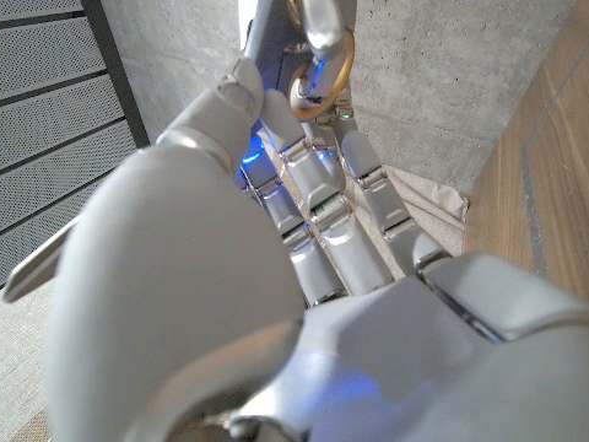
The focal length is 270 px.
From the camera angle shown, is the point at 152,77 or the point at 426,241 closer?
the point at 426,241

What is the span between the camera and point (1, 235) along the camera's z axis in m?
1.091

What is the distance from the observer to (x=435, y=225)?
0.760m

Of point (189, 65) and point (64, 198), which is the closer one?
point (189, 65)

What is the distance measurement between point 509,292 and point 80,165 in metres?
1.594

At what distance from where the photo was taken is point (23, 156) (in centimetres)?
107.9

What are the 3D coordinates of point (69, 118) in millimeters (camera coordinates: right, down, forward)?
(-948, -396, 1169)

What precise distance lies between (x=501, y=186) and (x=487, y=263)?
0.633m

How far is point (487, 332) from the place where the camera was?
5.7 centimetres

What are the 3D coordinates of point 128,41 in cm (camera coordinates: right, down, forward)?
(-70.7, -70.3, 118.6)

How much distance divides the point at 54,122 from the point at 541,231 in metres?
1.561

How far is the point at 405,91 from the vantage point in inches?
30.76

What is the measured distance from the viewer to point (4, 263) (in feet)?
3.671

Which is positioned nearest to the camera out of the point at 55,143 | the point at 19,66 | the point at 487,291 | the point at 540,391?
the point at 540,391

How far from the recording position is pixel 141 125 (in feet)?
4.754

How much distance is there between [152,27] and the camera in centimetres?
108.9

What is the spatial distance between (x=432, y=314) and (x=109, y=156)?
1635 millimetres

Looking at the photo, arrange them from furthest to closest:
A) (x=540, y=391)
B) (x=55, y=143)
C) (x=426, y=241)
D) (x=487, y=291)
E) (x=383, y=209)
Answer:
1. (x=55, y=143)
2. (x=383, y=209)
3. (x=426, y=241)
4. (x=487, y=291)
5. (x=540, y=391)

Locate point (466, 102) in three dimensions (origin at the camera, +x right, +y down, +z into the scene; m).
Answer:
(0.457, -0.288, 0.724)

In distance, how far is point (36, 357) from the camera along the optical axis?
463 mm

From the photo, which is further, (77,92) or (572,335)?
(77,92)

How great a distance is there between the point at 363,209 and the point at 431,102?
33.0 centimetres

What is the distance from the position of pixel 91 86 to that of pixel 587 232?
5.242 ft
